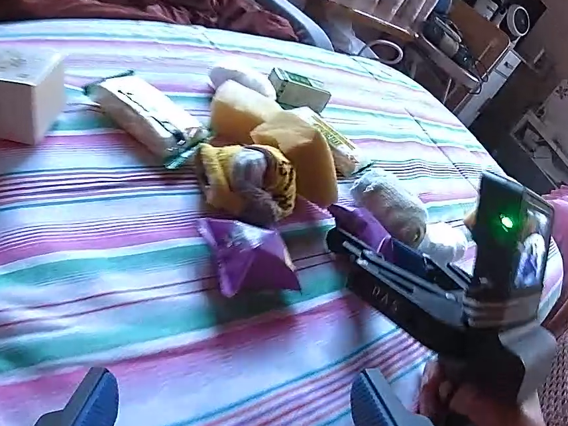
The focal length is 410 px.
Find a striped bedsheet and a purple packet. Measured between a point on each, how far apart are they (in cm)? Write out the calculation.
Striped bedsheet: at (23, 267), depth ≈ 20.1 cm
Purple packet: at (251, 258), depth ≈ 23.3 cm
Difference in the image plane ≈ 12.4 cm
Depth difference = 23.3 - 20.1 = 3.2 cm
Distance = √(difference in the image plane² + depth difference²) = √(12.4² + 3.2²) = 12.8 cm
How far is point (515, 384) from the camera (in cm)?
16.4
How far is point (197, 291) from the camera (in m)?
0.23
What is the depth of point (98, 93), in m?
0.30
